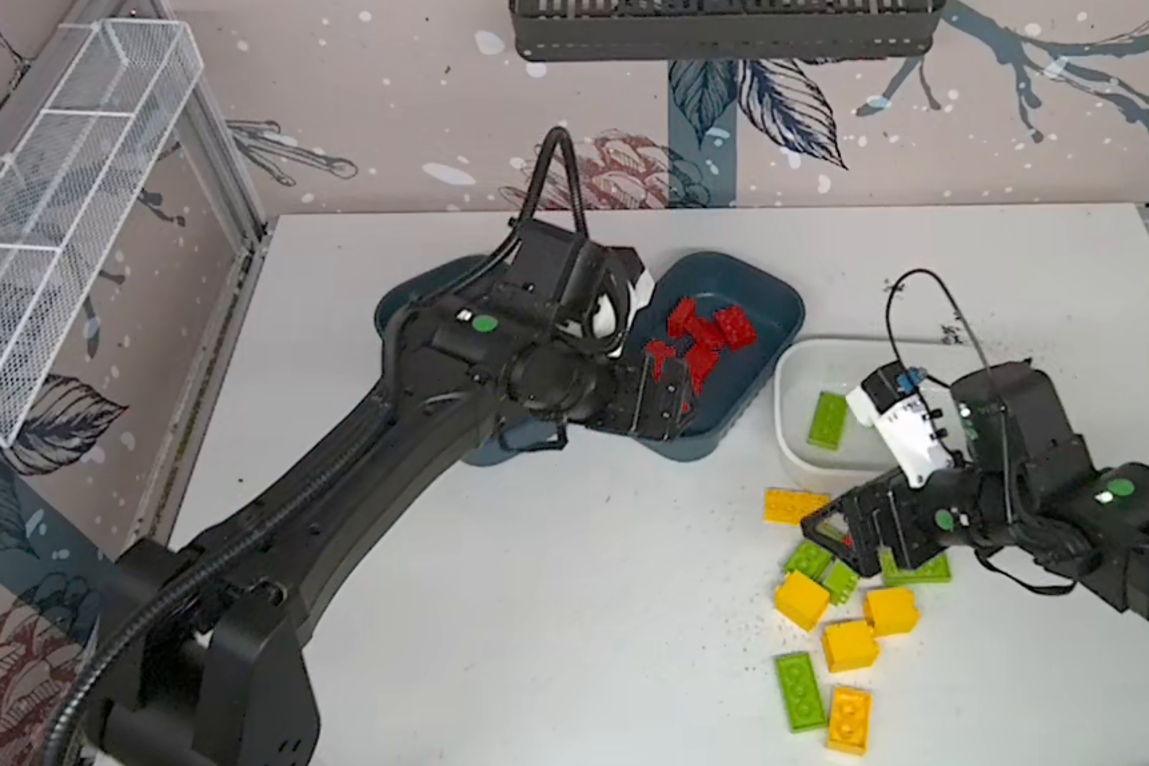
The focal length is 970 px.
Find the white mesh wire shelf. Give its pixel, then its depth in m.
(30, 226), 0.810 m
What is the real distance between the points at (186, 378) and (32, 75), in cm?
41.4
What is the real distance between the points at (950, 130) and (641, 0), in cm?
42.3
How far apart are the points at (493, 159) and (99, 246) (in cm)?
52.1
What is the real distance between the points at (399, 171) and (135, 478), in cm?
47.2
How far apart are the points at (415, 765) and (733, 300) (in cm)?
57.9
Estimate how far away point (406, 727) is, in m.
0.847
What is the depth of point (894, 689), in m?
0.864
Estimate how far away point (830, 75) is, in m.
1.147
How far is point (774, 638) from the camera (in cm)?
88.8
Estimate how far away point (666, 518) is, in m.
0.984
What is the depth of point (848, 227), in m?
1.252
